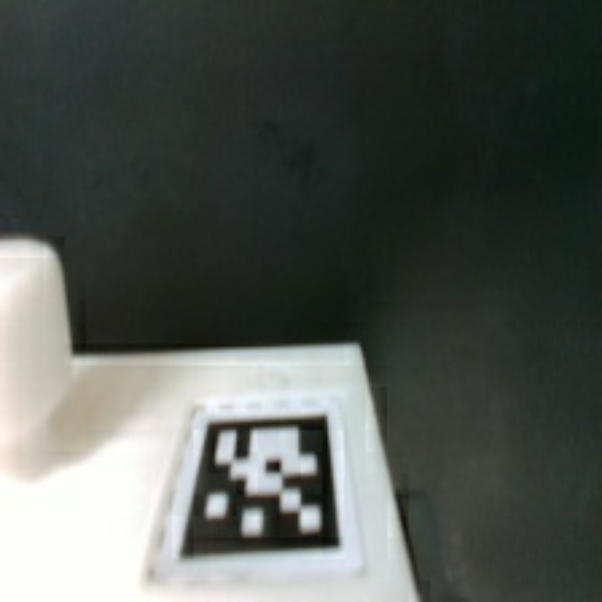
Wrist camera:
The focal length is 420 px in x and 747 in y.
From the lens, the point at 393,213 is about 9.6 centimeters away.
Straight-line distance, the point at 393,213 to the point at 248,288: 3.4 centimeters.
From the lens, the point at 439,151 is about 9.4 centimeters away.
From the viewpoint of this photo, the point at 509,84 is 9.2 centimeters away.
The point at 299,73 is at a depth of 9.0 centimeters.
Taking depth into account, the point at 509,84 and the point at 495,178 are 1.1 centimeters apart.
